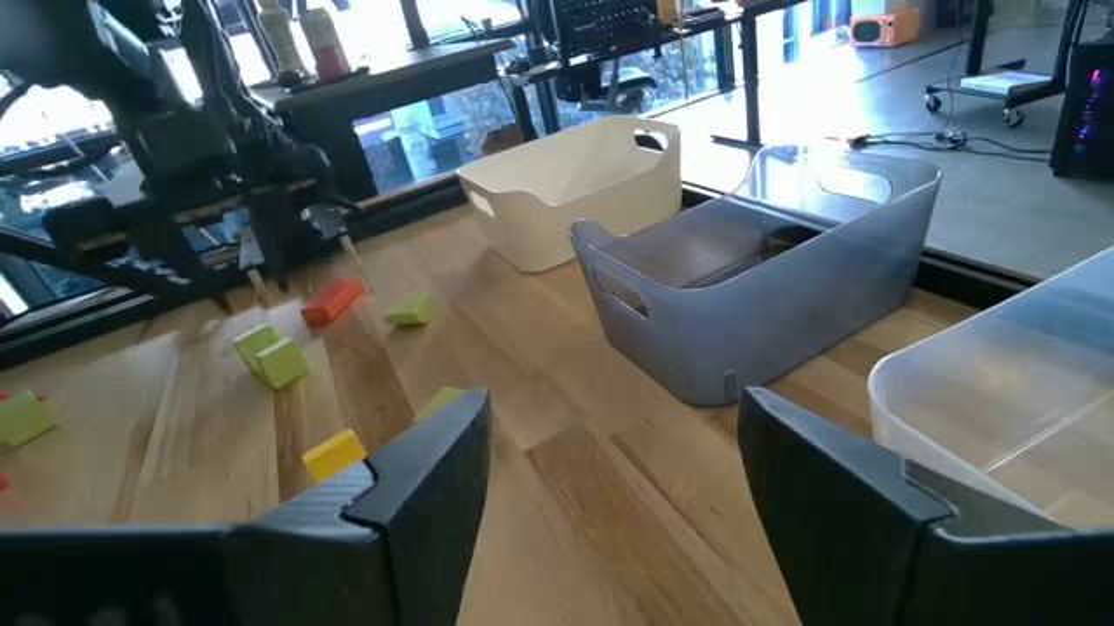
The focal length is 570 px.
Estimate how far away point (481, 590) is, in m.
0.250
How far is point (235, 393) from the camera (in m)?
0.441
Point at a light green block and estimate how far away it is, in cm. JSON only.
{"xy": [284, 366], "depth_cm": 43.4}
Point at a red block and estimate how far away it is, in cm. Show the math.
Pixel: (322, 310)
Opposite edges: (307, 323), (356, 278)
Size in the image = sqrt((356 - 307)**2 + (323 - 278)**2) = 67 px
Physical size ~ 6.3 cm
Depth = focal length * physical size / size in the image = 570 * 6.3 / 67 = 53.6 cm
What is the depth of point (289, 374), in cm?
43.7
